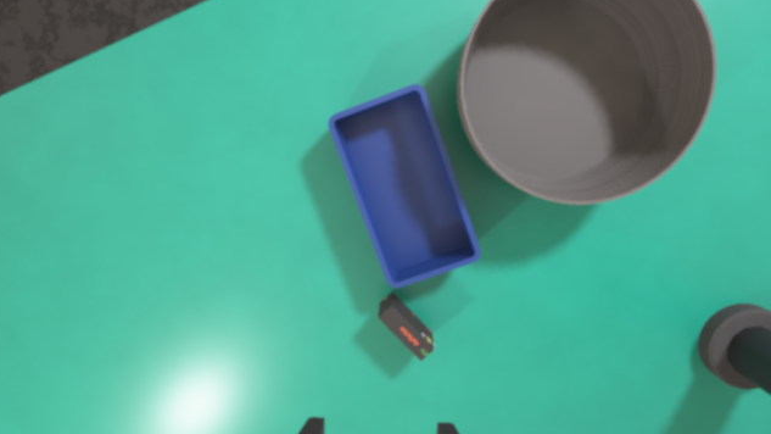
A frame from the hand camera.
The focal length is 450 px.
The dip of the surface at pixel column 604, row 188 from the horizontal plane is 85 deg.
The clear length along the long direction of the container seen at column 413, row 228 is 17.1 cm.
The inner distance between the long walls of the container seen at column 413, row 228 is 8.7 cm.
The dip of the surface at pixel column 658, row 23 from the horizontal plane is 80 deg.
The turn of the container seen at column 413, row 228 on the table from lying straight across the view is 70 deg.
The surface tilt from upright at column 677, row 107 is 6 deg.
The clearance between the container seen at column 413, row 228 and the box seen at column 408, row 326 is 2.1 cm.
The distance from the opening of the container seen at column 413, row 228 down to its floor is 4.4 cm.
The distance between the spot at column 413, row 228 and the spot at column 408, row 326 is 10.2 cm.
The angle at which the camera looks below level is 80 deg.
